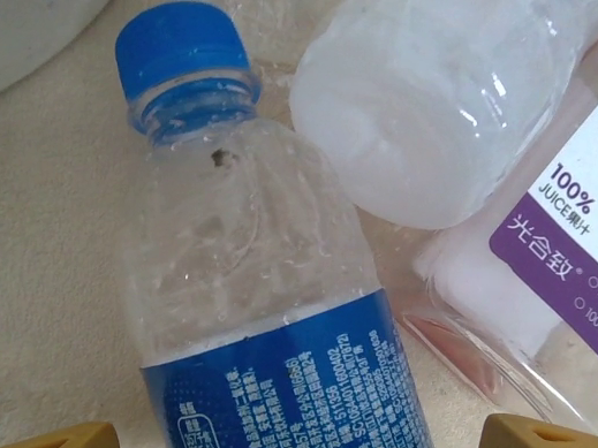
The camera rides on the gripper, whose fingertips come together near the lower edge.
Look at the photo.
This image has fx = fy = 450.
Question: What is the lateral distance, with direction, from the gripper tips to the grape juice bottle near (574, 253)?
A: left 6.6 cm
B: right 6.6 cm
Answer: B

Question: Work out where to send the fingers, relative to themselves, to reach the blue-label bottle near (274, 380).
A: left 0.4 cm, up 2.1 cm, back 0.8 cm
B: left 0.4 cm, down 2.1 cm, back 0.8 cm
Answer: A

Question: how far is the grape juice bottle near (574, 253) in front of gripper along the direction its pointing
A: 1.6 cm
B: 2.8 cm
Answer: B

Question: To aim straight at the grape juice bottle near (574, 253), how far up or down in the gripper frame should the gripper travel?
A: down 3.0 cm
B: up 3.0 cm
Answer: B

